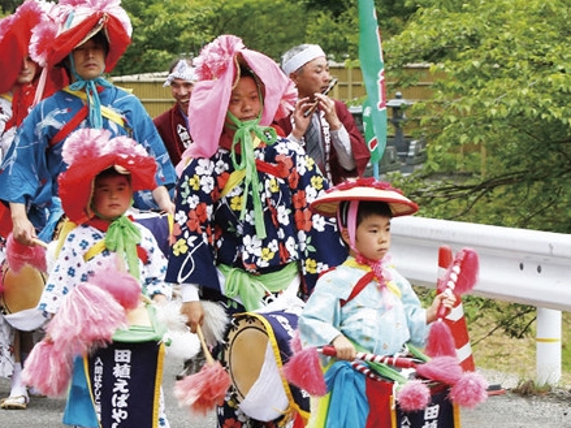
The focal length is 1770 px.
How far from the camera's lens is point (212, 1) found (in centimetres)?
2765

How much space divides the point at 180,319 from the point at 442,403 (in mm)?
1620

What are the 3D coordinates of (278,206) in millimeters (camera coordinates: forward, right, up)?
(7225, -27, 32)

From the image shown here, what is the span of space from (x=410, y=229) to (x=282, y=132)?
8.94ft

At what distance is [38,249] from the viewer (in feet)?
29.9

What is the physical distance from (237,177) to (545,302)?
2.61 metres

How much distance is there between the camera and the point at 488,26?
13815mm

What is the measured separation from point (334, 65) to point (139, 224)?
10733 mm

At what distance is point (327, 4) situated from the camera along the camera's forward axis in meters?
25.8

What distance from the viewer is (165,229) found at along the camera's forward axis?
28.8 feet

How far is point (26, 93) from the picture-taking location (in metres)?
9.75

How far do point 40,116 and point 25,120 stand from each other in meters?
0.15

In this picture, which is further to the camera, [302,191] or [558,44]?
[558,44]

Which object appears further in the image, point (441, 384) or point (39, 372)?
point (39, 372)

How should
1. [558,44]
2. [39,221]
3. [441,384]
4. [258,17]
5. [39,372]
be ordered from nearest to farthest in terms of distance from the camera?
[441,384]
[39,372]
[39,221]
[558,44]
[258,17]

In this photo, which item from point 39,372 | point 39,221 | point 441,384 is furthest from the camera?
point 39,221

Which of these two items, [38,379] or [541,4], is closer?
[38,379]

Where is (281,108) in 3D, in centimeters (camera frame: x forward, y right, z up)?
(761, -2, 45)

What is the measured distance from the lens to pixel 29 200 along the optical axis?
8972 millimetres

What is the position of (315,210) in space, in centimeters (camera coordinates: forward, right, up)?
(690, 12, 2)

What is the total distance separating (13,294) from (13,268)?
0.20 meters

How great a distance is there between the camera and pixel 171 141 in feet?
34.4

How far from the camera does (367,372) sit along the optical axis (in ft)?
21.1
